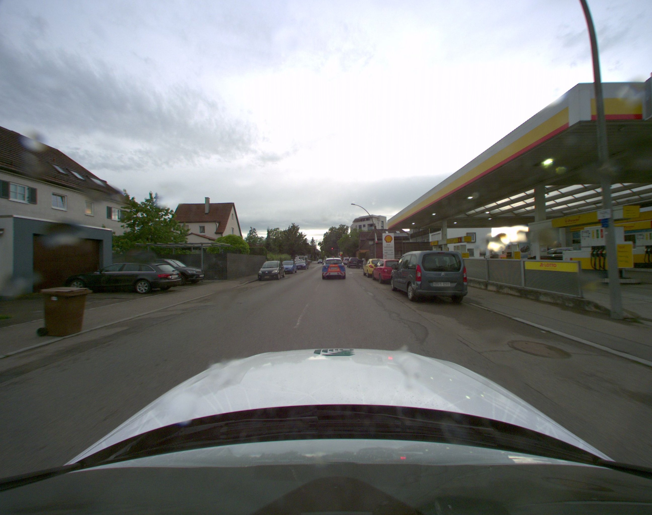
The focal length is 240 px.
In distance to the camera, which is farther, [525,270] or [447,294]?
[525,270]

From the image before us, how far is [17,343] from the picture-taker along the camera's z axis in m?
5.07

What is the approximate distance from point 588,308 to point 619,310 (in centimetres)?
57

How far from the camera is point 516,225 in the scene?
29.9 metres

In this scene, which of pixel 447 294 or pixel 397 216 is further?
pixel 397 216

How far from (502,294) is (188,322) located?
10.5m

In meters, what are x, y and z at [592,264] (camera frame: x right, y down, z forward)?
(10.96, 0.36, 10.20)

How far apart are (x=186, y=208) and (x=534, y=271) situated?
4350cm

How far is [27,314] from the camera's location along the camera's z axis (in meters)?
7.27

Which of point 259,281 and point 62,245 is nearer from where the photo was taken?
point 62,245

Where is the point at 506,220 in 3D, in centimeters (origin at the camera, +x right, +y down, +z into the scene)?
(1914, -381, 2655)

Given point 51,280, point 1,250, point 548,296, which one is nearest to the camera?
point 548,296

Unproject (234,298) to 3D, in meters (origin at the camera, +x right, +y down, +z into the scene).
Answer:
(-4.00, 1.76, 10.16)

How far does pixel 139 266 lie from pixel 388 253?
1232 inches

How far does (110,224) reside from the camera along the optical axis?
23257 mm

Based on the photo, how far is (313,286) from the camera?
43.4 feet

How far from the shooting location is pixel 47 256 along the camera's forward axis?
11351mm

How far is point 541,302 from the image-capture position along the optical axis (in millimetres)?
7507

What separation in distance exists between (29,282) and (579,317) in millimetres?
19383

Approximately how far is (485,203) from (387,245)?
20.2m

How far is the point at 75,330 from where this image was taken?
228 inches

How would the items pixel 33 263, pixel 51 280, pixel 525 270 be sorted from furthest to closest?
pixel 51 280, pixel 33 263, pixel 525 270

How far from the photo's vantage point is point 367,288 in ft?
39.6
